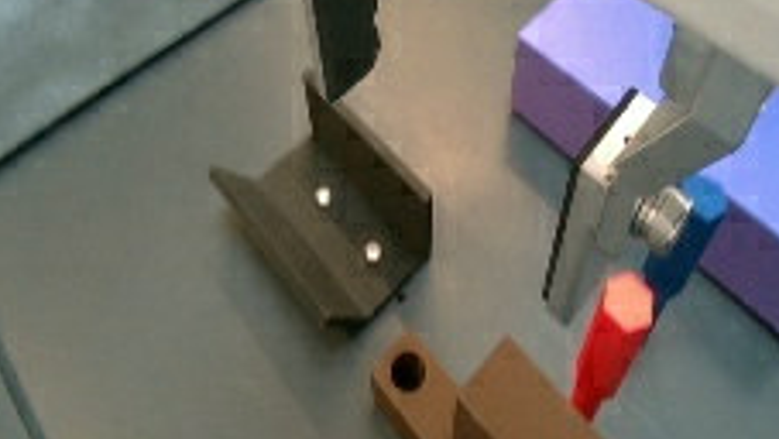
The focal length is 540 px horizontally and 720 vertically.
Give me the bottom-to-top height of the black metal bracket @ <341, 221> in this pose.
4.7 cm
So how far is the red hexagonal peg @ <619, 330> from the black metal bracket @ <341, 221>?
20.2 cm
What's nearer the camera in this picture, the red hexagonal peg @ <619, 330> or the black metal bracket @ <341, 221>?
the red hexagonal peg
